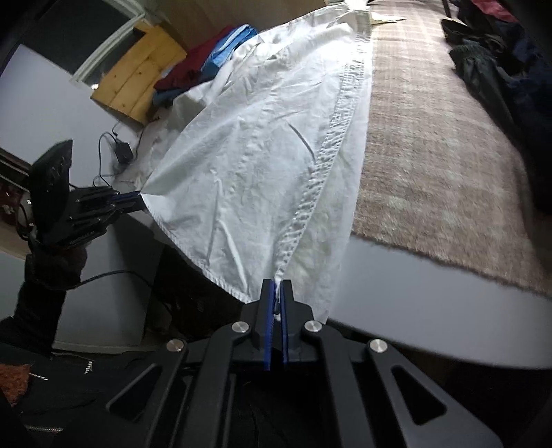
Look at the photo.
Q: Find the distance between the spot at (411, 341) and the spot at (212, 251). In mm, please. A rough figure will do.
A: 174 mm
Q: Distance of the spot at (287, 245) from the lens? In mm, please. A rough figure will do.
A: 151 mm
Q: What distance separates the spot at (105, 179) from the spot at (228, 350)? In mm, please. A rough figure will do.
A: 745 mm
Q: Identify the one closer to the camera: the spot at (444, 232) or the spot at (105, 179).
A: the spot at (444, 232)
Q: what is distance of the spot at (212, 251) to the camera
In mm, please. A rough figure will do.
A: 166 mm
